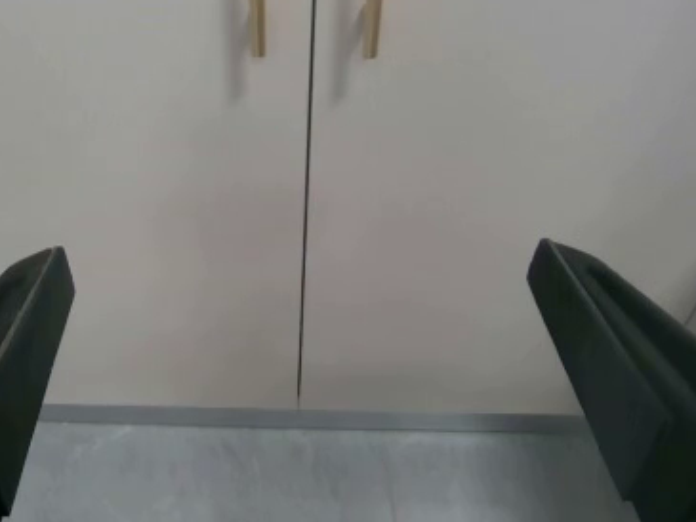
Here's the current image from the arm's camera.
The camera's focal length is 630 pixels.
[request] how far is the cabinet doors at pixel (309, 153) from pixel (470, 273) in real life
[reply] About 8.1 in
[request] The cabinet doors at pixel (309, 153) — depth?
[reply] About 20.5 in
[request] Please give distance of pixel (327, 404) from pixel (166, 202).
[reply] About 13.3 in
